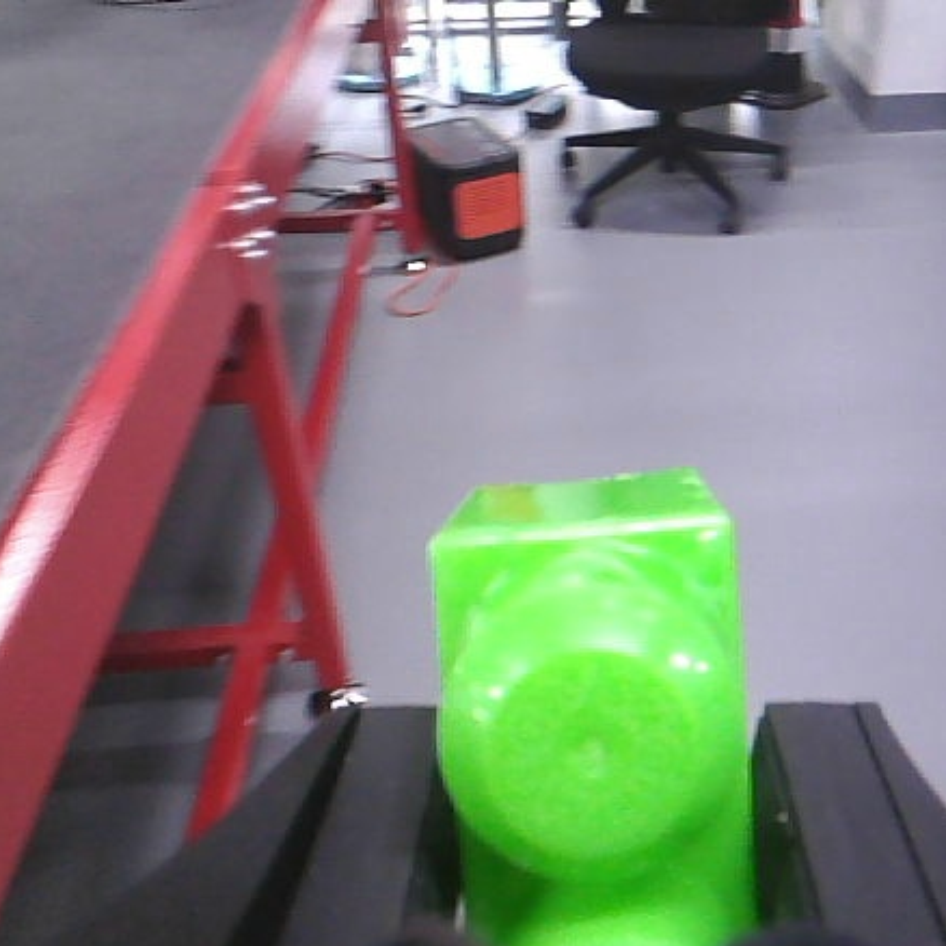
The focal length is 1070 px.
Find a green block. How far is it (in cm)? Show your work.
Position in the image: (582, 603)
Opposite edges: (439, 765), (748, 747)
Span in the image = sqrt((748 - 439)^2 + (765 - 747)^2) = 310 px
Real span ≈ 2.9 cm
Distance = focal length * real span / span in the image = 1070 * 2.9 / 310 = 10.0 cm
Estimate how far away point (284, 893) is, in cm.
8.9
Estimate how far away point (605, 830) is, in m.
0.095
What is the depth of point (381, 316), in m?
2.430
